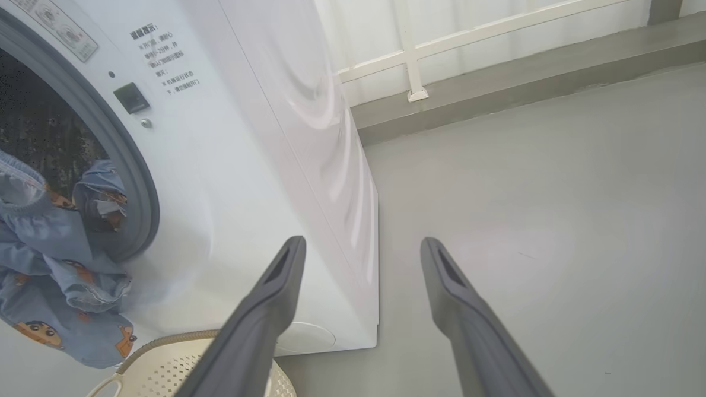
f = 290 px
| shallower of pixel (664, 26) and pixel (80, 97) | Pixel (80, 97) |
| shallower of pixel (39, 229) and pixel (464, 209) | Pixel (39, 229) |
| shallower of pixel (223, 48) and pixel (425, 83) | Pixel (223, 48) |
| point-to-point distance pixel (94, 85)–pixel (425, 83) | 1153 millimeters |
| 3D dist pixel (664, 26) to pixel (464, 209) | 1085 millimeters |
